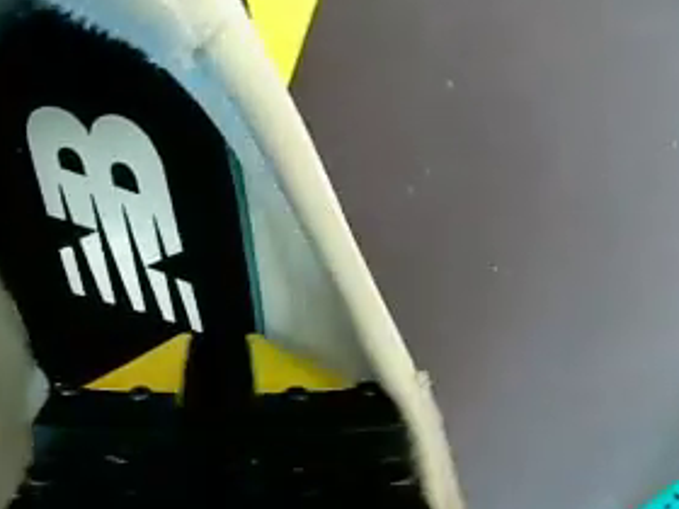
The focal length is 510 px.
Which is nearest the camera out of the spot at (306, 15) and the spot at (389, 161)?
The spot at (306, 15).

What distance separates the spot at (474, 30) from the camera?
Approx. 6.1 inches.

What's the distance to the spot at (573, 39) from the camera position?
Approx. 6.6 inches.

Camera-to-spot at (335, 144) range?
Approx. 6.0 inches.

Estimate how far from the lens the spot at (566, 420) is.
Approx. 9.1 inches.

What's the camera depth reading for the spot at (428, 81)?
Approx. 6.1 inches.

